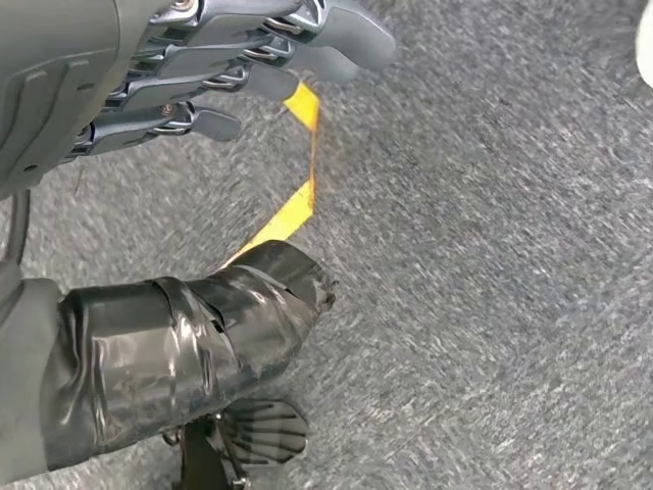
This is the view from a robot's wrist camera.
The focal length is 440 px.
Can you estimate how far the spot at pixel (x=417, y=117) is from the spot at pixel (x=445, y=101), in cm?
3.9 cm or so.
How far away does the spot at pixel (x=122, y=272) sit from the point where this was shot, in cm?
I'd say 51.9 cm.
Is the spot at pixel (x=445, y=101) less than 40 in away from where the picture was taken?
yes
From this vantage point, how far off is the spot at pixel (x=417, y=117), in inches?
That's 21.1 in.
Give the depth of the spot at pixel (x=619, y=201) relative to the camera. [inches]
Maybe 21.3 in.
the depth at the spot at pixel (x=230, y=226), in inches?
It's roughly 20.6 in from the lens.
